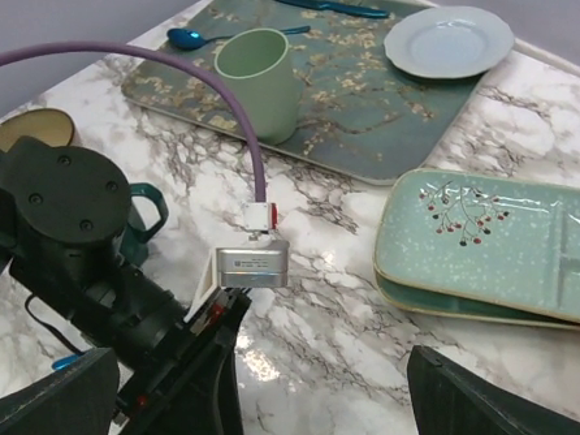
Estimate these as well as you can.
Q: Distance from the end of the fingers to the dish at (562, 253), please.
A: Estimated at 14.5 in.
